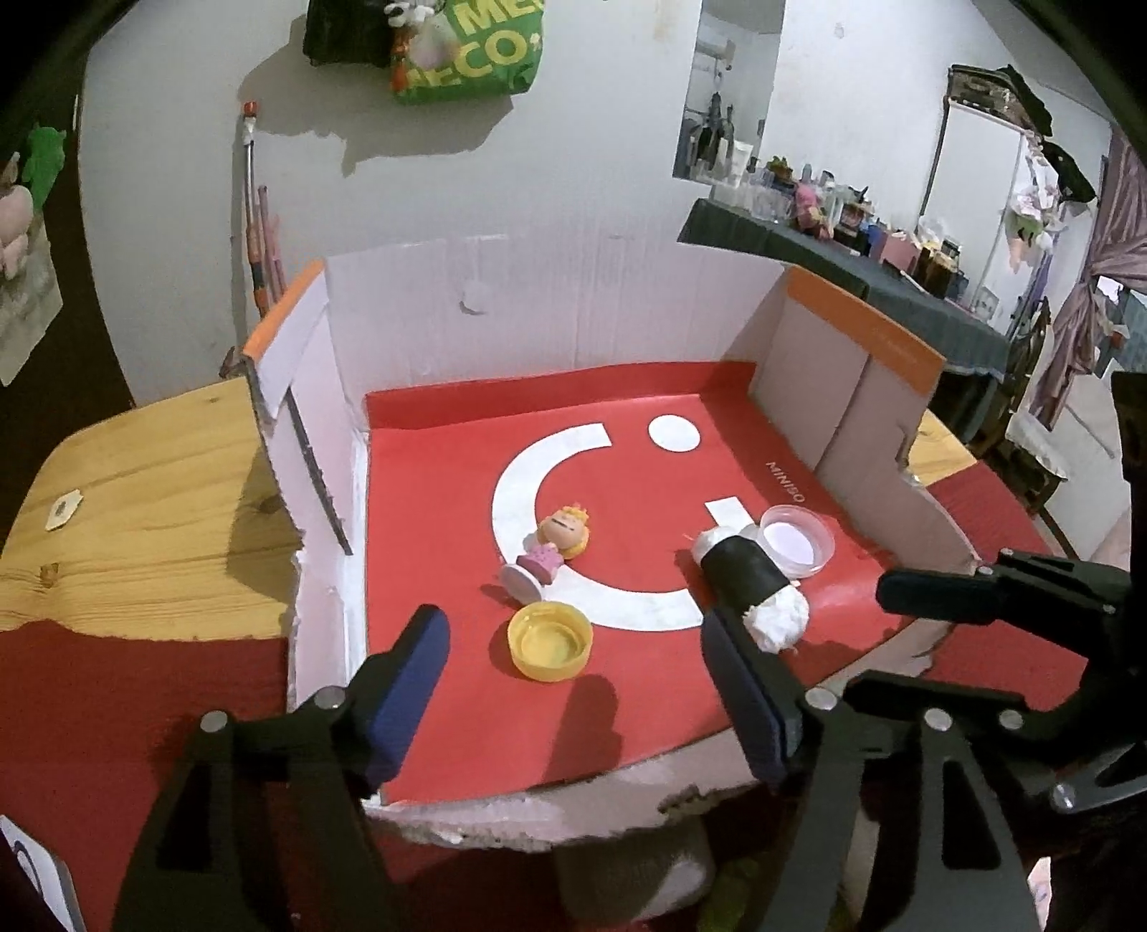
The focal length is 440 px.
Can you estimate how wide the yellow cap actually is in centimeters? Roughly is fine. Answer in JSON.
Answer: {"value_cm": 3}
Please estimate how far the cardboard box at (539,302) lies from the yellow cap at (551,635). Measure in centimeters. Roughly is fine. Answer in JSON.
Answer: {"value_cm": 17}
What's the camera's distance to the yellow cap in centimeters? Roughly is fine. Answer in JSON.
Answer: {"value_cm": 16}
